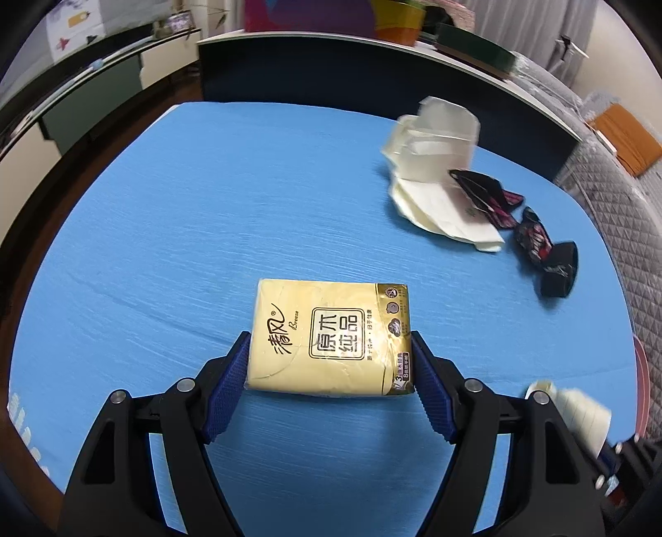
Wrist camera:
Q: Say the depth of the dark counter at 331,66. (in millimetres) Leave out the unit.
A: 242
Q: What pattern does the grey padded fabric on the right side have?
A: It has a quilted diamond pattern.
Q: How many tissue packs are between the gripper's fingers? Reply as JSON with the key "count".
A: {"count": 1}
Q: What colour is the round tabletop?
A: The round tabletop is blue.
